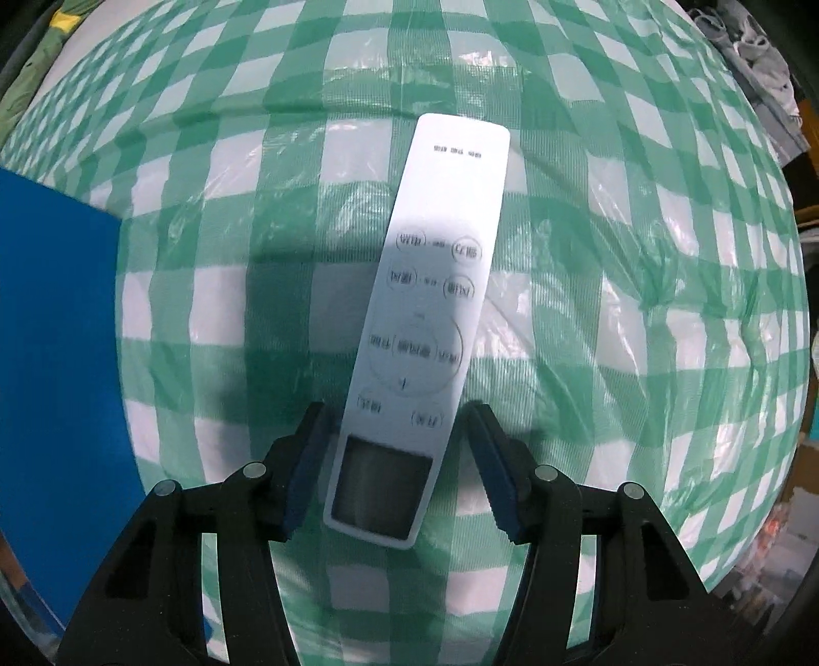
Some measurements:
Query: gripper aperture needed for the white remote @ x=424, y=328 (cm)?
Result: About 3.6 centimetres.
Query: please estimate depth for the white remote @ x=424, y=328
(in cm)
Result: About 10.0 centimetres.
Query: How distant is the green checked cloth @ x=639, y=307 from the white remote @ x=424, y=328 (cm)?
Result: About 8.2 centimetres.
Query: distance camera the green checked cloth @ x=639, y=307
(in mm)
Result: About 92 millimetres.
